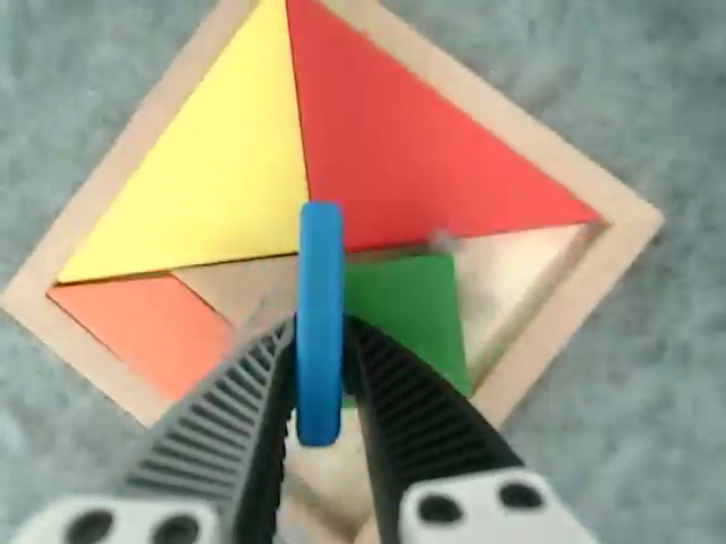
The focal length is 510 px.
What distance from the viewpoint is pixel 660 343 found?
12.8 centimetres

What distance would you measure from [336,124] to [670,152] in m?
0.084

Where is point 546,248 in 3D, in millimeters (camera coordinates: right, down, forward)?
(46, -6, 127)

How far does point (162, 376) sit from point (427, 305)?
0.070m

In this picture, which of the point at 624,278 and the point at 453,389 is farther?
the point at 624,278

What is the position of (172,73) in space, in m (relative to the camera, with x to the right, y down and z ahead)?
(-0.048, -0.051, 0.132)

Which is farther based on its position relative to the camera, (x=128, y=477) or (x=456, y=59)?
(x=456, y=59)

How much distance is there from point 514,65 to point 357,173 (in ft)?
0.165

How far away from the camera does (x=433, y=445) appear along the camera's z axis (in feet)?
0.287

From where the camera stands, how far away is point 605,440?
130 mm

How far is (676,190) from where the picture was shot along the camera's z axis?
0.128 m

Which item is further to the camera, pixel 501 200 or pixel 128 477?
pixel 501 200

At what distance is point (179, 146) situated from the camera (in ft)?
0.428

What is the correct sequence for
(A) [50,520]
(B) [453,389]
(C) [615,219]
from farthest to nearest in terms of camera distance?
1. (C) [615,219]
2. (B) [453,389]
3. (A) [50,520]

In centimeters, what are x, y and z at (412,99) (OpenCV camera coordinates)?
(1.2, -4.2, 12.5)

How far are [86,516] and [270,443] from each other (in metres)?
0.031

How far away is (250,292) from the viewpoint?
12.9cm

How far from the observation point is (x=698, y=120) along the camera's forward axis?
0.418 ft

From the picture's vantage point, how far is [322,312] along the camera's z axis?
106 mm

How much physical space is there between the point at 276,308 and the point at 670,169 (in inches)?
4.11

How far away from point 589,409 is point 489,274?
0.140 ft

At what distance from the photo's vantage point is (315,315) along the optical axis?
4.17 inches

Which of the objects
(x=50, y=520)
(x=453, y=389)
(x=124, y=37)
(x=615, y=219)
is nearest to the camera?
(x=50, y=520)
